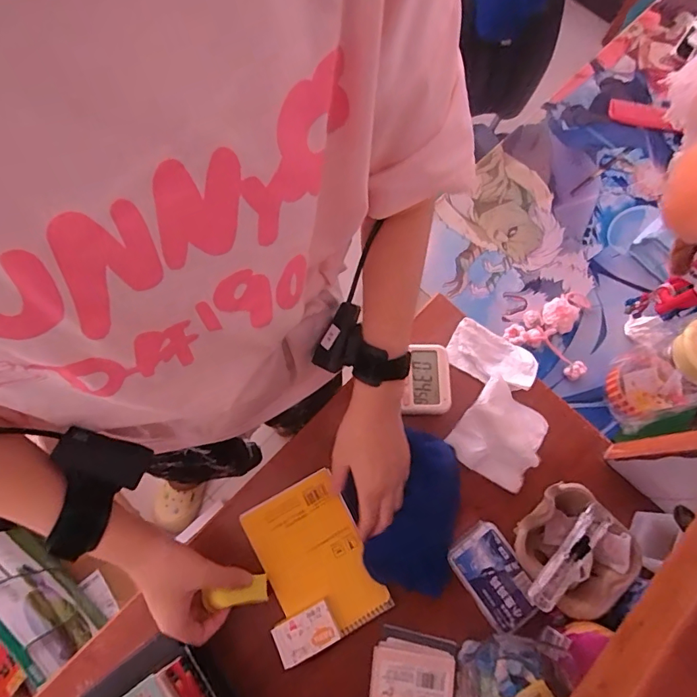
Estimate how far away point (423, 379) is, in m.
0.508
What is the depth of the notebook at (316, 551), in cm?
46.3
